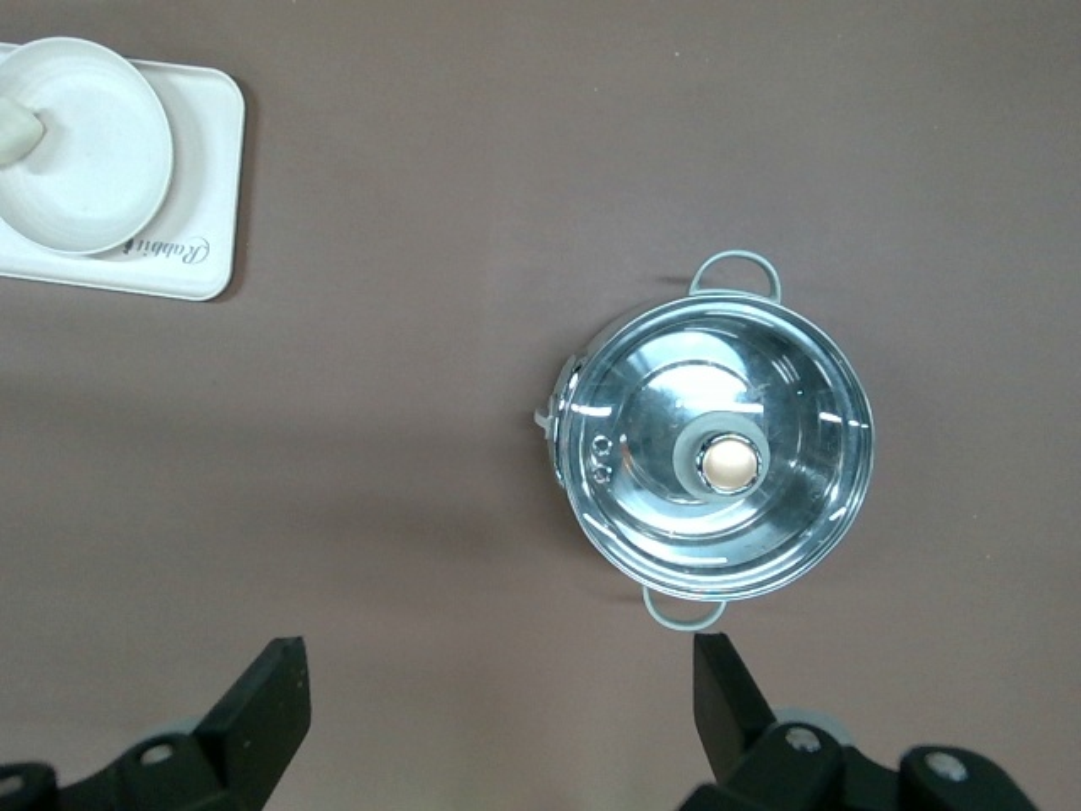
<question>Going by the picture, should the plate at (88, 190) be shifted right or left to make it less off-centre?</question>
<answer>right</answer>
<question>Sliding the tray at (181, 254) straight sideways out of the frame, which way is the shorter trip, left or right?</question>
<answer>left</answer>
<question>If every pixel's y were replaced by height minus y, which side would the tray at (181, 254) land on, right or left?</question>
<answer>left</answer>
